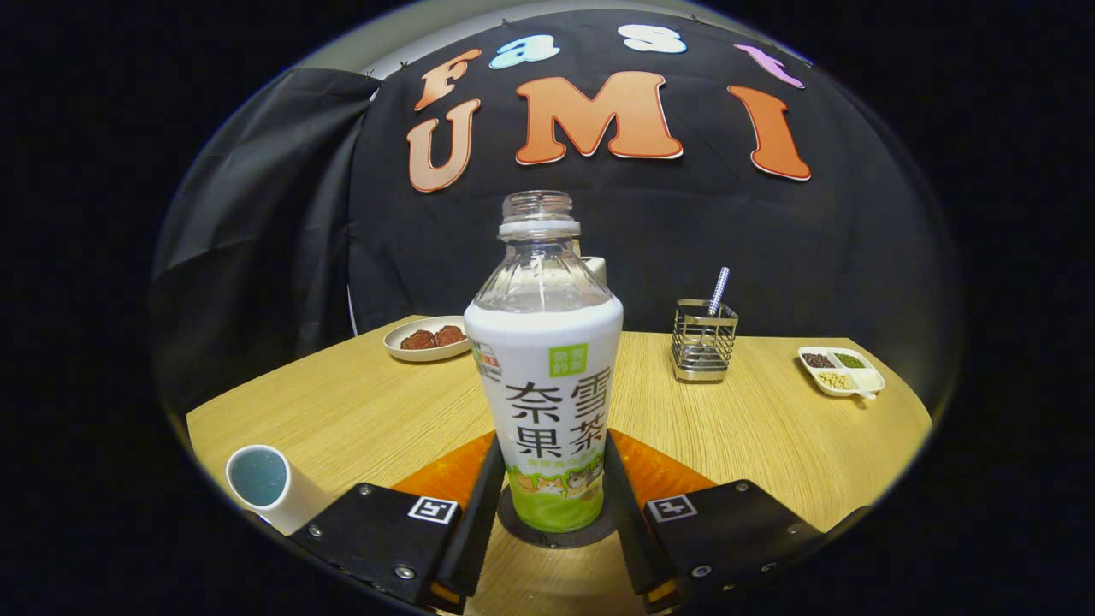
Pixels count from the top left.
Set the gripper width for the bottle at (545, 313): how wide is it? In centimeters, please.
roughly 4.9 cm
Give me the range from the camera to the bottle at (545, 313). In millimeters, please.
About 80 mm.
